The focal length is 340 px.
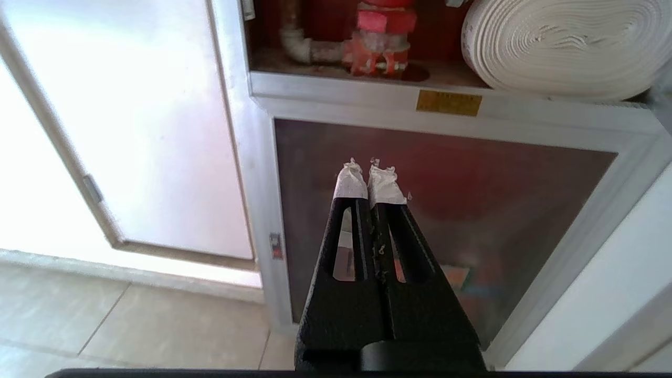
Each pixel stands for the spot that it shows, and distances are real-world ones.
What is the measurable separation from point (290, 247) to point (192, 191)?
0.43m

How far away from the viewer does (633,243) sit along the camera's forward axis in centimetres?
56.8

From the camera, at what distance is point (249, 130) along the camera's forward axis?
0.61 m

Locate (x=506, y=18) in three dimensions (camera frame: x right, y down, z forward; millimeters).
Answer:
(233, -240, 472)

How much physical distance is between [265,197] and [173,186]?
0.48 metres

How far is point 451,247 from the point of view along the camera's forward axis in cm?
71.8

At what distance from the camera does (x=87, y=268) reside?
1336 millimetres

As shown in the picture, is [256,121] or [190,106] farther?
[190,106]

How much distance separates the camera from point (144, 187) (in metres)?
1.06

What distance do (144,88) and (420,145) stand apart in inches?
27.44

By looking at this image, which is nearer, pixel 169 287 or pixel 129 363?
pixel 129 363

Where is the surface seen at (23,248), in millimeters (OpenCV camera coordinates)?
(-1251, 231, 1339)

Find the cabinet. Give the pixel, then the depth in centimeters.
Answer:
(368, 86), 52.3 centimeters

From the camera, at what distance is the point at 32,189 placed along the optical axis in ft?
3.62

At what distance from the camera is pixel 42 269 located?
1.38 metres

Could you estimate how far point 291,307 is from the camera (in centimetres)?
96.3

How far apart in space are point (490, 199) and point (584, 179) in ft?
0.48

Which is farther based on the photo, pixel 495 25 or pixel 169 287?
pixel 169 287
